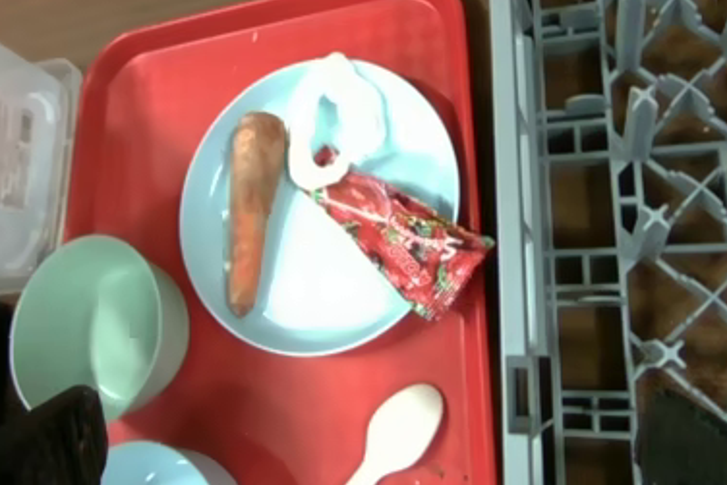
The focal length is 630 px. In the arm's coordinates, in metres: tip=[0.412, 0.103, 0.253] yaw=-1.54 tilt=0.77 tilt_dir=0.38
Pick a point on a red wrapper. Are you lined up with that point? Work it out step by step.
Red wrapper: pixel (426, 252)
Spot straight below the gripper: (504, 392)
Error right in the image: about -0.047 m
Error up in the image: about 0.070 m
Image right, in the arm's axes = (cos(yaw), sin(yaw)) = (cos(-1.54), sin(-1.54)) = (0.031, -1.000)
Image up, in the arm's axes = (-sin(yaw), cos(yaw)) = (1.000, 0.031)
Move = error right * image right + error up * image up = -0.047 * (0.031, -1.000) + 0.070 * (1.000, 0.031) = (0.069, 0.049) m
Target = tip + move = (0.412, 0.103) + (0.069, 0.049) = (0.481, 0.152) m
Length of the move = sqrt(0.069^2 + 0.049^2) = 0.085 m
Lined up (within 0.02 m)? 0.085 >= 0.02, so no
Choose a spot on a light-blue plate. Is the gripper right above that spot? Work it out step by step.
Light-blue plate: pixel (327, 308)
Spot straight below the gripper: (504, 392)
Error right in the image: about -0.116 m
Error up in the image: about 0.045 m
Image right, in the arm's axes = (cos(yaw), sin(yaw)) = (cos(-1.54), sin(-1.54)) = (0.031, -1.000)
Image up, in the arm's axes = (-sin(yaw), cos(yaw)) = (1.000, 0.031)
Move = error right * image right + error up * image up = -0.116 * (0.031, -1.000) + 0.045 * (1.000, 0.031) = (0.041, 0.117) m
Target = tip + move = (0.412, 0.103) + (0.041, 0.117) = (0.453, 0.220) m
Length of the move = sqrt(0.041^2 + 0.117^2) = 0.124 m
Lined up (within 0.02 m)? 0.124 >= 0.02, so no
